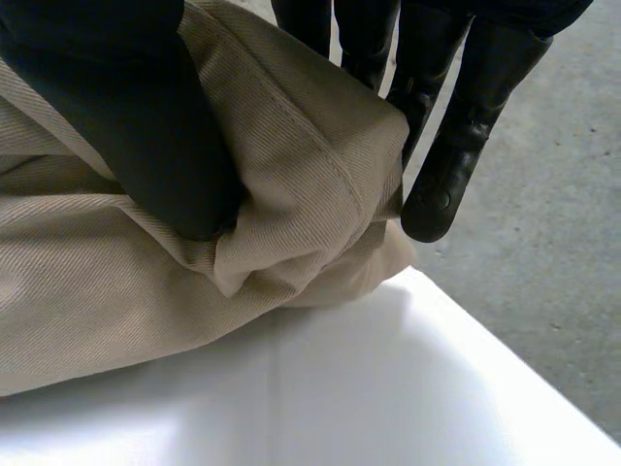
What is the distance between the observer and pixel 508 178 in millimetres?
500

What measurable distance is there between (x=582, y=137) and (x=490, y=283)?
0.226 metres

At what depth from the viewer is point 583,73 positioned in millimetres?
474

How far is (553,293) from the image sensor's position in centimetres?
54.7

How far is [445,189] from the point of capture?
4.48 inches

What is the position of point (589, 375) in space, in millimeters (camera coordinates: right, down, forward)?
(438, 226, 587)

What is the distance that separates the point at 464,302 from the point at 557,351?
0.587 feet

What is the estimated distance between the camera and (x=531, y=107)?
0.480 metres

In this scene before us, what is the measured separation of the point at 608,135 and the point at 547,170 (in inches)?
3.54

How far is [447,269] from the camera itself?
0.524 meters

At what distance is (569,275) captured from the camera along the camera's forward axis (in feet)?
1.777

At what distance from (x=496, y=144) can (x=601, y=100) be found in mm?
145

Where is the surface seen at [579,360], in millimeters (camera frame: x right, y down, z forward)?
(417, 200, 579)

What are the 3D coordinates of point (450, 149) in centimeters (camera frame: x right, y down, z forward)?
(4.3, -2.4, 11.5)

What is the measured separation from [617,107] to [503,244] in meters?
0.224

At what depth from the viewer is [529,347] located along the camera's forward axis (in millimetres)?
566

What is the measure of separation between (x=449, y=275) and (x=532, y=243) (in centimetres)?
12.3

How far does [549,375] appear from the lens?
582 millimetres
